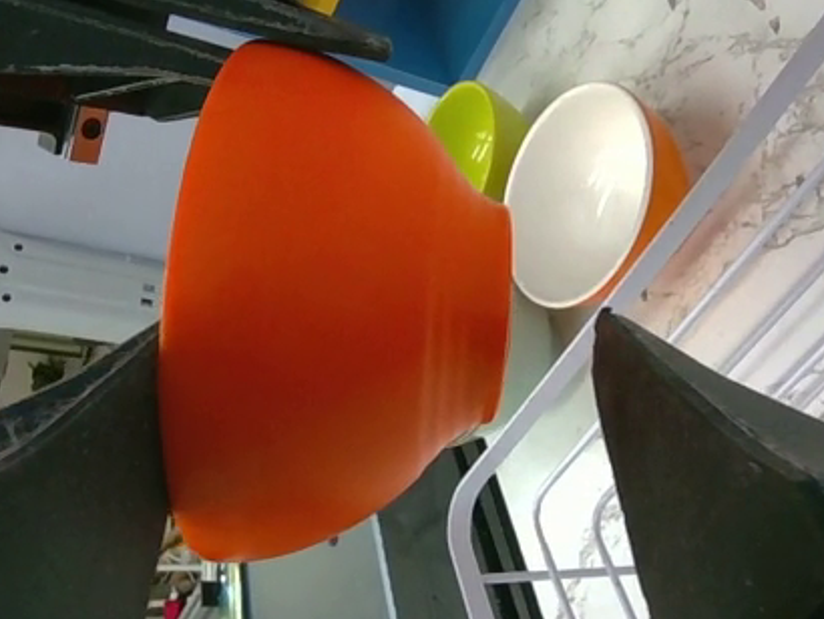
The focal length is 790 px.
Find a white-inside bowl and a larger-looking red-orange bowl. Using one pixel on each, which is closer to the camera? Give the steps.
White-inside bowl: pixel (579, 185), depth ≈ 44.6 cm
Larger-looking red-orange bowl: pixel (338, 292), depth ≈ 12.9 cm
Compare the depths: 12.9 < 44.6
Closer to the camera: larger-looking red-orange bowl
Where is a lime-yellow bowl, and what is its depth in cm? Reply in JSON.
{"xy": [469, 131], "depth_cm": 54.9}
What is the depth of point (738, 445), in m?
0.085
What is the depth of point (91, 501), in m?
0.096
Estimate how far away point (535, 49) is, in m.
0.563
